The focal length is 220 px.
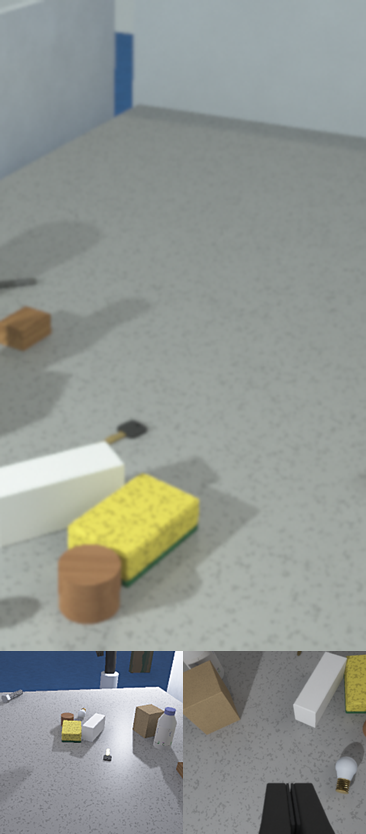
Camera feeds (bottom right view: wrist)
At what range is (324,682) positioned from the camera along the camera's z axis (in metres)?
0.308

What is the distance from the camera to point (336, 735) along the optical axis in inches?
12.87

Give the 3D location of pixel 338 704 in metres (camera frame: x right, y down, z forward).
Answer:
(0.102, -0.061, 0.345)

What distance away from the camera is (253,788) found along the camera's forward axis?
31.7 cm

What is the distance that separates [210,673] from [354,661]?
21.7cm

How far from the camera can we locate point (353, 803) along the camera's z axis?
0.289 m

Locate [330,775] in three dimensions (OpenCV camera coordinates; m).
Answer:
(0.078, 0.047, 0.307)

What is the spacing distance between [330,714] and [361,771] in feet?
0.324

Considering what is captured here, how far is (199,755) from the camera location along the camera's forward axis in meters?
0.351

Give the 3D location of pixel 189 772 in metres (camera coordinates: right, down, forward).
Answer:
(-0.137, 0.049, 0.343)

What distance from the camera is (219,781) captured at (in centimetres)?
32.9

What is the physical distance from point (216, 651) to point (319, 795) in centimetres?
33.9

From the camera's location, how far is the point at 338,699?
348 millimetres

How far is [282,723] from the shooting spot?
348mm

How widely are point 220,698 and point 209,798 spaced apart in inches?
5.88

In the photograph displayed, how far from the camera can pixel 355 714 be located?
13.15 inches
